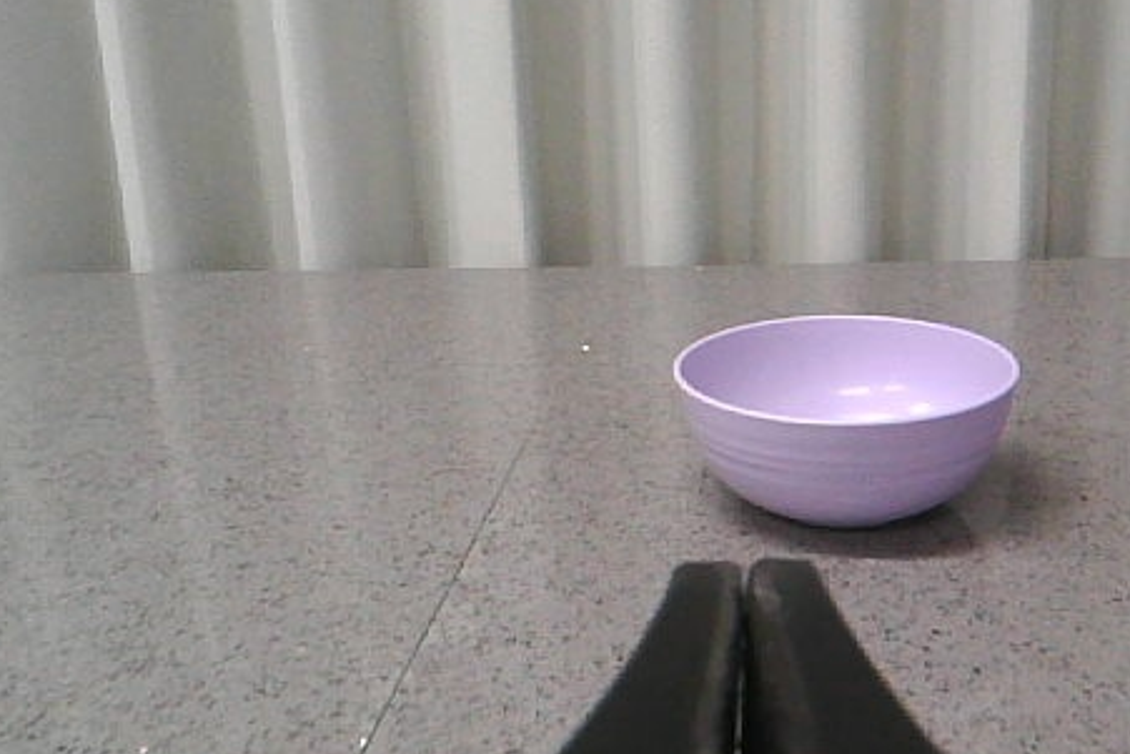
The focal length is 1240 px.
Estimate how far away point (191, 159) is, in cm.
92.4
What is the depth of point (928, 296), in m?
0.80
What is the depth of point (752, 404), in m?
0.53
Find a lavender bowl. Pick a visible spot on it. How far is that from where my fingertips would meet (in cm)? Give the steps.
Where the fingertips would meet: at (748, 655), depth ~ 12.0 cm
Lavender bowl: at (875, 387), depth ~ 53.9 cm
Ahead = object depth - fingertip depth = 53.9 - 12.0 = 41.9 cm
Right of the fingertips ~ 5.5 cm
Down from the fingertips ~ -1.2 cm
Distance = sqrt(ahead**2 + right**2 + down**2) = sqrt(41.9**2 + 5.5**2 + (-1.2)**2) = 42.3 cm
